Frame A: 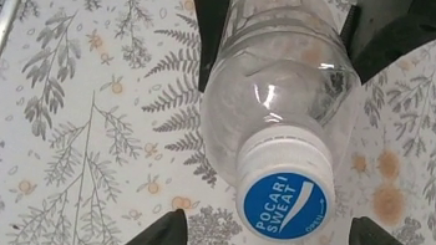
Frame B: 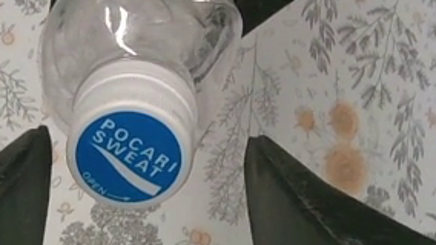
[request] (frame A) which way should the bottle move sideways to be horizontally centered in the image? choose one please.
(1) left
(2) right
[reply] (1) left
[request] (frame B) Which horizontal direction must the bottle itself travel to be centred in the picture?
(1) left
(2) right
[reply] (2) right
